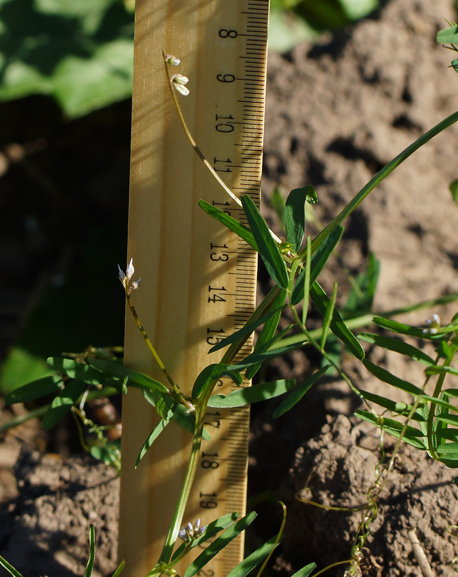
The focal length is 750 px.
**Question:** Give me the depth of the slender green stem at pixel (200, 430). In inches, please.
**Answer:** Close to 7.1 inches.

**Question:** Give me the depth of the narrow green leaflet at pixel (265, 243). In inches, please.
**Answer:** Close to 6.5 inches.

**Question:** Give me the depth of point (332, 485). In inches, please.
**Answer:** Close to 7.9 inches.

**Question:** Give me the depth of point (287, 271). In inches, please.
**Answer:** Close to 6.7 inches.

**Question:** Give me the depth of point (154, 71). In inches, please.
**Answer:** Close to 7.3 inches.

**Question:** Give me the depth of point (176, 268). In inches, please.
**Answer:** Close to 7.6 inches.

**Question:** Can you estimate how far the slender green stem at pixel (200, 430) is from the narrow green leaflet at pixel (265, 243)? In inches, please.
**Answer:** approx 1.9 inches

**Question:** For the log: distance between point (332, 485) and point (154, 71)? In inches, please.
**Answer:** roughly 4.6 inches

